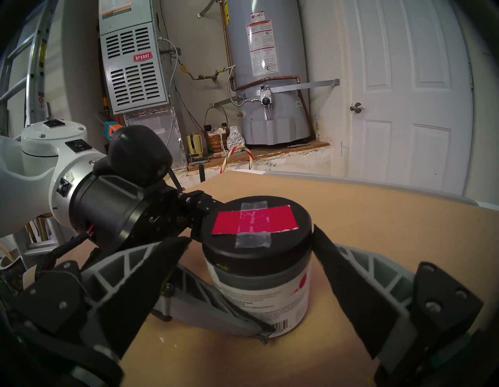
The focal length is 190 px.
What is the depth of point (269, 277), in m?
0.100
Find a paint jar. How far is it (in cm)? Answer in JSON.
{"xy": [257, 238], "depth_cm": 10.8}
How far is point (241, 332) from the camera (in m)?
0.107
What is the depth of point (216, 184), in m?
0.420
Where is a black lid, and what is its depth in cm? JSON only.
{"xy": [290, 245], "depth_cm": 10.1}
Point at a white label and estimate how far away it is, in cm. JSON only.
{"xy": [260, 32], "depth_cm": 123.1}
